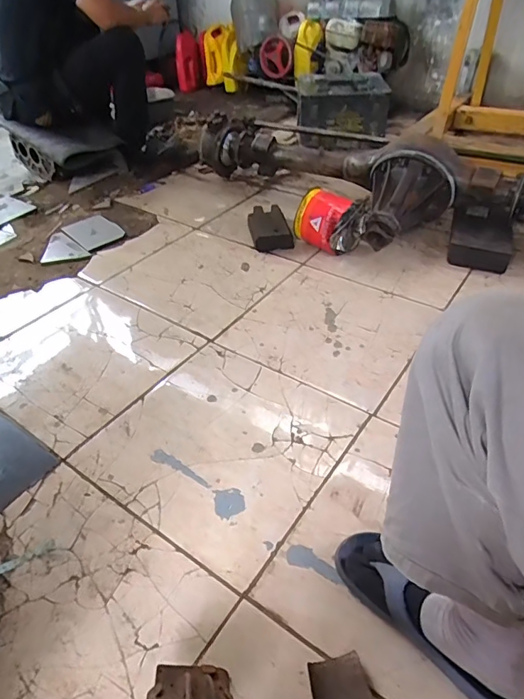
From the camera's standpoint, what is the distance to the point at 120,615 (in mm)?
635

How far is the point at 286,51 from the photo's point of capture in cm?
211.8

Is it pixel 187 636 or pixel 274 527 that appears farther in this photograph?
pixel 274 527

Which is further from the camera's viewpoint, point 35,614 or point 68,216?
point 68,216

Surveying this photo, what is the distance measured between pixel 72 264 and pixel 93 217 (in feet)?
0.976

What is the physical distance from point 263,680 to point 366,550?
0.211 metres

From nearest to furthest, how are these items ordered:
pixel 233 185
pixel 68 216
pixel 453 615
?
pixel 453 615 < pixel 68 216 < pixel 233 185

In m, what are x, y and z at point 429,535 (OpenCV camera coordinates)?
(0.173, 0.193, 0.480)

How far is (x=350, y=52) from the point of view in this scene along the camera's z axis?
78.53 inches

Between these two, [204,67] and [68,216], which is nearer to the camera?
[68,216]

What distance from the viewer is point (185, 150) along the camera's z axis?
182.1 cm

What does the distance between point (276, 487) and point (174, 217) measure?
106.5 centimetres

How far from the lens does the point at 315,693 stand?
55.6 cm

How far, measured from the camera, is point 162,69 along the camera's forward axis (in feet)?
8.094

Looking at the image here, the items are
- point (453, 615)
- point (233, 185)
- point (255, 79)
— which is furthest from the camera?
point (255, 79)

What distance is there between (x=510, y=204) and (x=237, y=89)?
5.482ft

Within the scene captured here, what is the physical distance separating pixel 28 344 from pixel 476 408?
99.6cm

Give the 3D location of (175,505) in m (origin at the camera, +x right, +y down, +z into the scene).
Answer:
(-0.141, 0.255, 0.759)

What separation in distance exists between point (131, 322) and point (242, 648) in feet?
2.489

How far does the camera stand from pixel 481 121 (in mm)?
1834

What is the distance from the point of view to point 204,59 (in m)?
2.413

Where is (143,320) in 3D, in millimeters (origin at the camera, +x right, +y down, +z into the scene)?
(-295, -71, 1150)

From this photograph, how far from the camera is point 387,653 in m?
0.589
